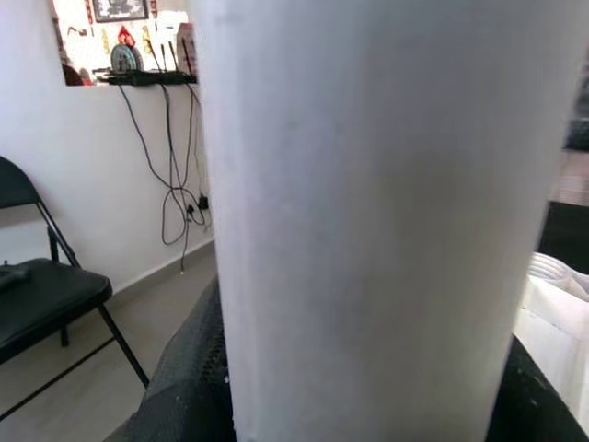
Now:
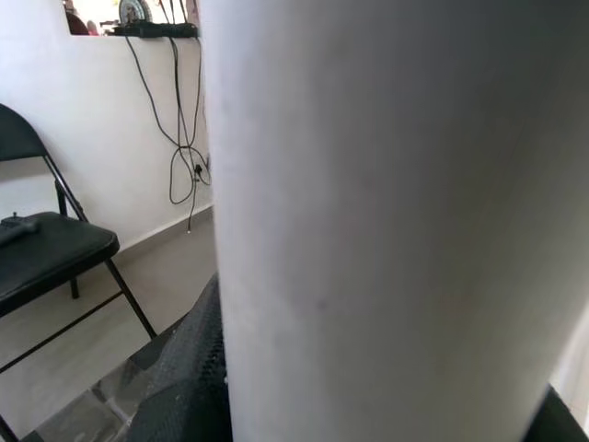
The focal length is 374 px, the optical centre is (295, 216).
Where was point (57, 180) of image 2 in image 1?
[50, 227]
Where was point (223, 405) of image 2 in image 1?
on the gripper
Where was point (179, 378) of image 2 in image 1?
on the gripper
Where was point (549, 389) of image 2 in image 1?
on the gripper
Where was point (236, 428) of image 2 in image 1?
out of view
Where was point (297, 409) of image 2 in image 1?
out of view
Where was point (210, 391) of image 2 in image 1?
on the gripper
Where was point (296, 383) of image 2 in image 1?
out of view
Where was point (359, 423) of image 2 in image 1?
out of view
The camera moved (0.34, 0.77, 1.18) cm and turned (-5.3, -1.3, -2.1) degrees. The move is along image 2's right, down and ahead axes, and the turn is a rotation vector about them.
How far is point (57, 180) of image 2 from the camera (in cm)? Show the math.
Match in image 1: (50, 227)
Lens distortion: small
With the camera's turn undone = (50, 227) rotated by (5.3, 1.3, 2.1) degrees = (62, 184)
Shift in x = 62 - 57 = 5 px, too small to triangulate
Estimated depth ≈ 98.2 cm
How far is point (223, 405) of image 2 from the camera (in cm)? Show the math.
Match in image 1: it moves with the camera, so can't triangulate
Estimated depth ≈ 6.4 cm
